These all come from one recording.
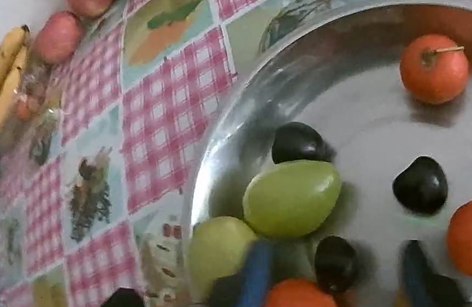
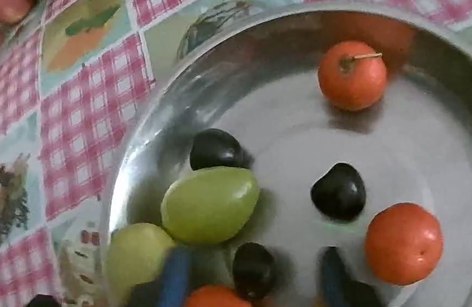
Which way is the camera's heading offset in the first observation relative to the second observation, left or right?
left

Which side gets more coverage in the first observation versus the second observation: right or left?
left

